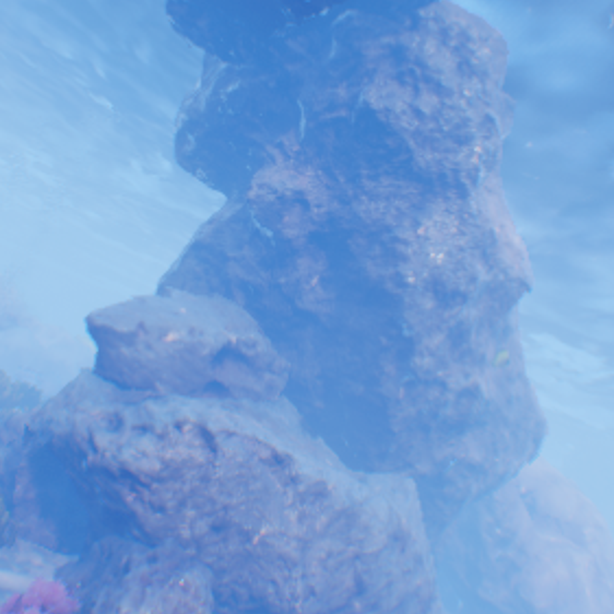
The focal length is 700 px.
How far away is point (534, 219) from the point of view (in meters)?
22.2

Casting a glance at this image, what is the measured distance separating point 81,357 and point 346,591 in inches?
885

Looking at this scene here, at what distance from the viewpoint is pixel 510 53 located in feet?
48.5

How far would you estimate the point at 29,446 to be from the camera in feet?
41.1

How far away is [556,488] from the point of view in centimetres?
2398

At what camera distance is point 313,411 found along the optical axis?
15.7 meters

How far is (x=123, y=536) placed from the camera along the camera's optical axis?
11530mm

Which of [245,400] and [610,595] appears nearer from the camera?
[245,400]

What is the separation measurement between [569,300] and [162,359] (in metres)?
19.5

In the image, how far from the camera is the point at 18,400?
1874 centimetres

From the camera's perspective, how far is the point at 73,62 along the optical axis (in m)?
24.7

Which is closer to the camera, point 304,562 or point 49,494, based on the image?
point 304,562

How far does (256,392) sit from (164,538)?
375 centimetres

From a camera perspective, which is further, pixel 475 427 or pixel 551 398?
pixel 551 398

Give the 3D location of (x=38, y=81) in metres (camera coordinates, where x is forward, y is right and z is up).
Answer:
(28.11, -11.40, 9.57)

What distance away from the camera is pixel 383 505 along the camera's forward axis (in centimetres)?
1328

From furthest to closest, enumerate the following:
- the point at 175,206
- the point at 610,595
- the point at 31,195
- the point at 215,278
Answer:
the point at 31,195, the point at 175,206, the point at 610,595, the point at 215,278

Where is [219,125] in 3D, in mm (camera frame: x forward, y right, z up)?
(15034, -1957, 4080)

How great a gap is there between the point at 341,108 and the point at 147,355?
6.08 m

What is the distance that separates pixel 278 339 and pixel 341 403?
6.21 ft

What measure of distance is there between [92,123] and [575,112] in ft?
71.6

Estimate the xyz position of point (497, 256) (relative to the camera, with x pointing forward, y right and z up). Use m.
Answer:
(14.69, 3.94, 1.14)

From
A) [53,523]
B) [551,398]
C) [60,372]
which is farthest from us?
[551,398]
